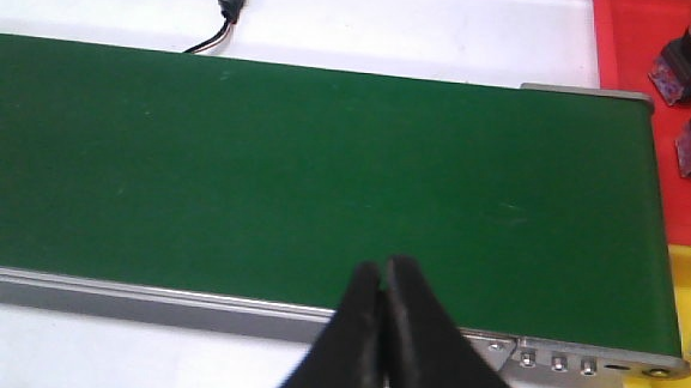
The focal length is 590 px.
Relative to the gripper, how far over to the left or right is the green belt at (x=323, y=183)? I need it in inches.
1.4 inches to the left
lateral delta fingertips to the yellow tray at (x=689, y=285)
I need it in inches.
7.1 inches to the right
How far is the red tray at (x=629, y=4) beyond where the jaws currently end, along the gripper axis? I need it in inches.
15.7 inches
tcp to the yellow tray at (x=689, y=285) along the approach axis, how far
I need it in inches.
8.2 inches
